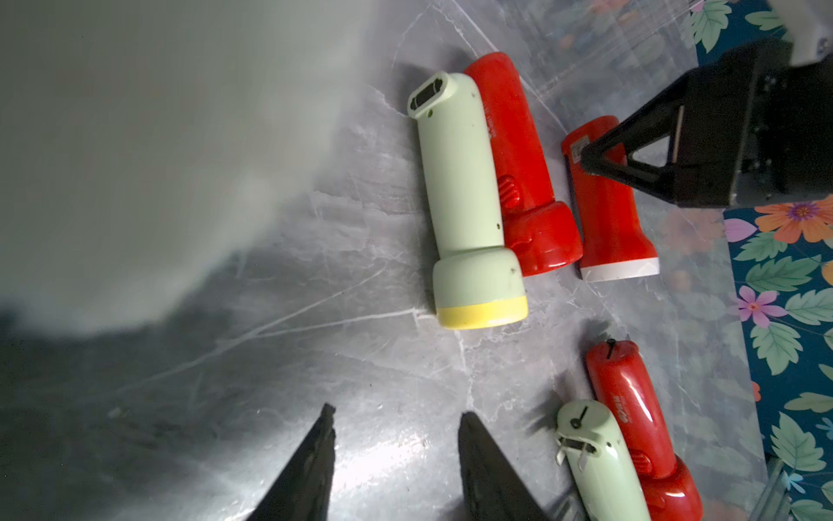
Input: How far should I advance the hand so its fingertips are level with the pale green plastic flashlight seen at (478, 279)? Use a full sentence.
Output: The approach depth from the fingertips to the pale green plastic flashlight seen at (478, 279) is about 54 millimetres.
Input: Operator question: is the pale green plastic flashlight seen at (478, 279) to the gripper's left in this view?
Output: No.
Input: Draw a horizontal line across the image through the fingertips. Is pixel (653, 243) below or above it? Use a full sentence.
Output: In the image, pixel (653, 243) is above the fingertips.
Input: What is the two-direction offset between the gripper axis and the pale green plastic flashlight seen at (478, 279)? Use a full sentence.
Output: The alignment correction needed for the pale green plastic flashlight seen at (478, 279) in the end effector's frame is 35 millimetres right and 21 millimetres up.
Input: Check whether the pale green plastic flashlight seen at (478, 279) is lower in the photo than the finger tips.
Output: No.
